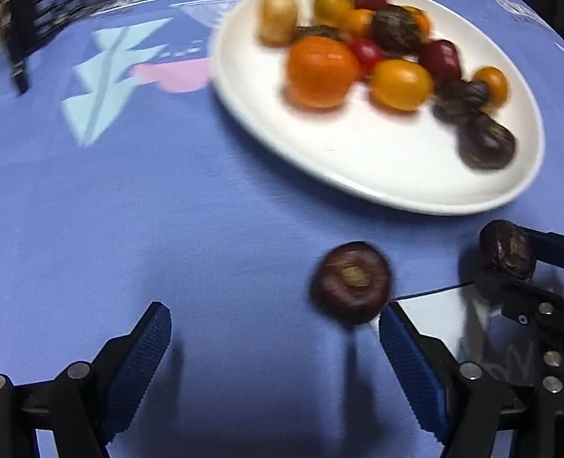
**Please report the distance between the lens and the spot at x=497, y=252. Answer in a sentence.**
The spot at x=497, y=252 is at a depth of 13.6 cm.

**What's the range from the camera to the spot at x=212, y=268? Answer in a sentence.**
The distance between the lens and the spot at x=212, y=268 is 16.4 cm.

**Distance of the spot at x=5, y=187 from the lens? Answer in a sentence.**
Seen from the camera, the spot at x=5, y=187 lies at a depth of 18.1 cm.

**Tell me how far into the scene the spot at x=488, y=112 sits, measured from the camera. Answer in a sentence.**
Measured from the camera, the spot at x=488, y=112 is 19.4 cm away.

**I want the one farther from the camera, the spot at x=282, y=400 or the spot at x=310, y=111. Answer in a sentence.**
Depth comparison of the spot at x=282, y=400 and the spot at x=310, y=111: the farther is the spot at x=310, y=111.

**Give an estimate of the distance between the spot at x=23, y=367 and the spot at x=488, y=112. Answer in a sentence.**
The estimated distance from the spot at x=488, y=112 to the spot at x=23, y=367 is 37.1 cm.

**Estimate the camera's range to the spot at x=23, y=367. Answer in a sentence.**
Judging by eye, the spot at x=23, y=367 is 13.4 cm from the camera.

